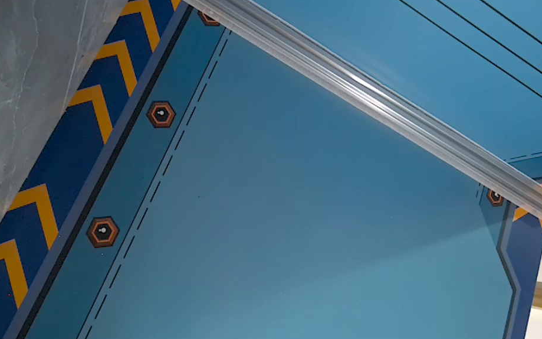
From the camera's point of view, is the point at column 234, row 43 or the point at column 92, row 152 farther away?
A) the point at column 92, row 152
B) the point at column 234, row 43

B

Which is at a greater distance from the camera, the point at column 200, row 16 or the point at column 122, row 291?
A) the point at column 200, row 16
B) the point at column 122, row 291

A

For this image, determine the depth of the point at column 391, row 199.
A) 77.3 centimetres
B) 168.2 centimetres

A

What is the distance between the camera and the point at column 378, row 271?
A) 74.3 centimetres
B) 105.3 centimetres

A

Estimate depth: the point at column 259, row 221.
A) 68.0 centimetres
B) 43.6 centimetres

A

